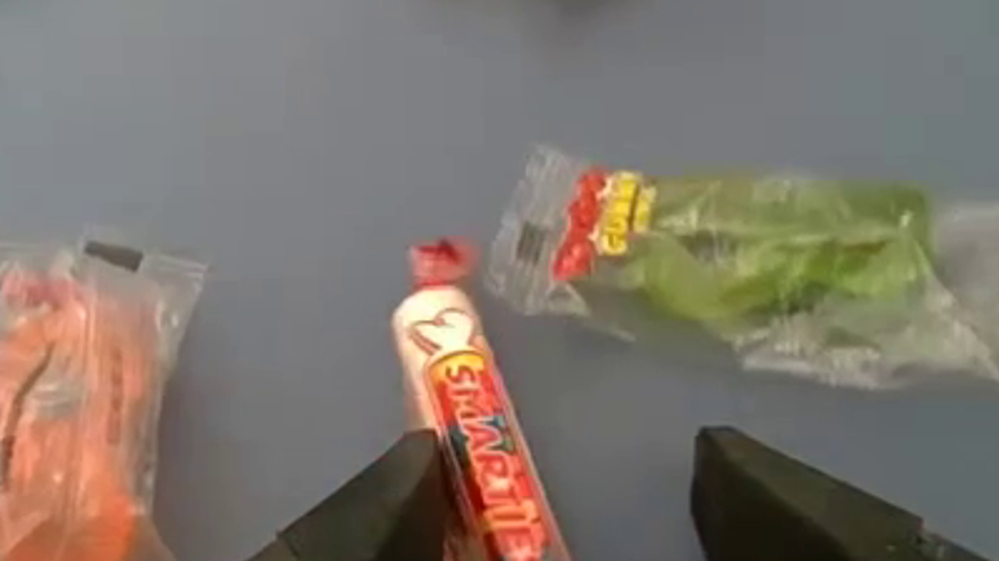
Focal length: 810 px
Determine whether the gripper fingers lie to the left or right of the orange wrapped sweet seen at (53, 419) in image coordinates.

Right

Quick one: in the image, is the pink-red candy roll seen at (496, 512) right of the orange wrapped sweet seen at (53, 419) or left of it?

Right

quick one: in the image, would the orange wrapped sweet seen at (53, 419) go down or up to get to the pink-red candy roll seen at (496, 512)?

Down

